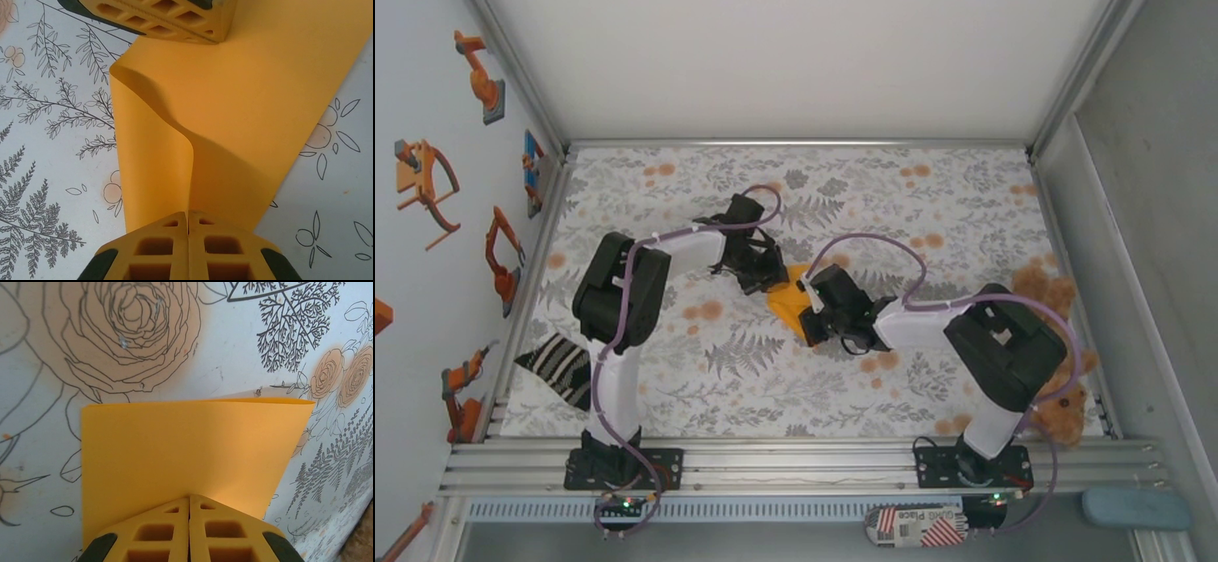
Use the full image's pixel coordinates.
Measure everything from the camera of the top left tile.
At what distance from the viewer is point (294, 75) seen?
99 mm

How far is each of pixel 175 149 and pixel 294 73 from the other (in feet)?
0.203

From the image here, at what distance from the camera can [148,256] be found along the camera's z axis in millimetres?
61

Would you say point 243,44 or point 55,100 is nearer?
point 243,44

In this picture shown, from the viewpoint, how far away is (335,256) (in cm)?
8.7

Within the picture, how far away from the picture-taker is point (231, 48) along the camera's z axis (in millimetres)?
107

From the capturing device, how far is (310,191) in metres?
0.093

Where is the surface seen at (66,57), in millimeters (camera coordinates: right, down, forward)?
(-70, -48, 133)

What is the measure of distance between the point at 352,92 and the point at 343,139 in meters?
0.020

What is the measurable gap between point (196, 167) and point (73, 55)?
0.322 ft

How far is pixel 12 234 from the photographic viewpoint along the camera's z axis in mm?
120

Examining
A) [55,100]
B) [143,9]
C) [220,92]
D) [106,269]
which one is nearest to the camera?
[106,269]

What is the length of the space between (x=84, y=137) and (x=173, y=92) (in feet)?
0.173

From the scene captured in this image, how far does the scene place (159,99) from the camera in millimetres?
112

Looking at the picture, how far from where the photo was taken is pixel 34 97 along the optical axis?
0.437 feet

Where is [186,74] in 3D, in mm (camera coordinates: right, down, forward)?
(0, -31, 110)
